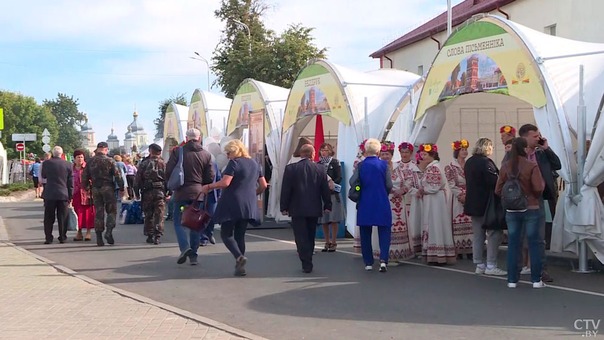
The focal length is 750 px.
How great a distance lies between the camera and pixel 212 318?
7.21 m

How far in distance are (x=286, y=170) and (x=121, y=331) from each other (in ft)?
13.8

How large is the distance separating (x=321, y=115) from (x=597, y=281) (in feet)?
28.7

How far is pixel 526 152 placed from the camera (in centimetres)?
848

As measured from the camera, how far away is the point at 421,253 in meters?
11.1

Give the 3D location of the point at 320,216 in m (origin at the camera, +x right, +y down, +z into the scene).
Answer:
(0.25, 0.62, 10.04)

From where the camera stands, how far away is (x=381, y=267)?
32.8 ft

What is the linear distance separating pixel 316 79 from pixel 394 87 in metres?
1.73

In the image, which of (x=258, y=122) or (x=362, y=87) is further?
(x=258, y=122)

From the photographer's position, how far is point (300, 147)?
10.5m

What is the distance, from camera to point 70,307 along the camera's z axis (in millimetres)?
7672

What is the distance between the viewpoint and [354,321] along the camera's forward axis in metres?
6.96

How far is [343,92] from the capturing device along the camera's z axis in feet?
49.3

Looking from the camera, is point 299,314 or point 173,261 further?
point 173,261

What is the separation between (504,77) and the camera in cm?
1095

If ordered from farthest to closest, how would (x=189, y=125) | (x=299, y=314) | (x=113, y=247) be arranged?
(x=189, y=125)
(x=113, y=247)
(x=299, y=314)

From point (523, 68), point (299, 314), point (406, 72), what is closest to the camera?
point (299, 314)

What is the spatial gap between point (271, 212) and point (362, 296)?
931cm

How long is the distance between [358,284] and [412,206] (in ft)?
7.71

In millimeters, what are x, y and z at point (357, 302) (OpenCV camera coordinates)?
(591, 1396, 7895)

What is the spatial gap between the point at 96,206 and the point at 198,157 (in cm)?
356

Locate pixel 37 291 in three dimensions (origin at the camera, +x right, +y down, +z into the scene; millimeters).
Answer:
(-3059, 1406, 8617)

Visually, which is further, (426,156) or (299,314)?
(426,156)
